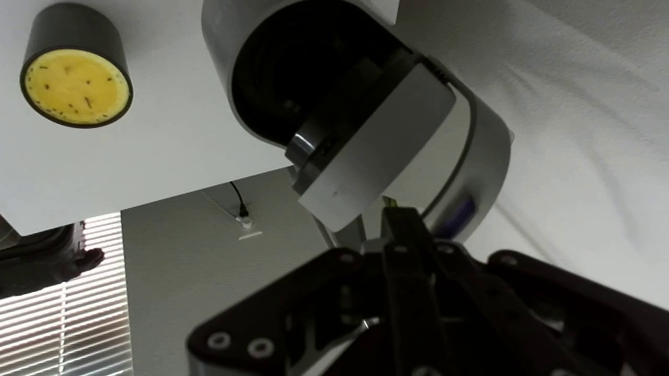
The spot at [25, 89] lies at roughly 0.36 meters from the camera.
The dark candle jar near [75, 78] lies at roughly 0.37 meters from the camera.
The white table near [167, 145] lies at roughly 0.58 meters from the camera.
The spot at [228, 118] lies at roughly 0.59 meters from the camera.
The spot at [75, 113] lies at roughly 0.39 meters from the camera.
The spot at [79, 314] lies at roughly 0.99 meters from the camera.
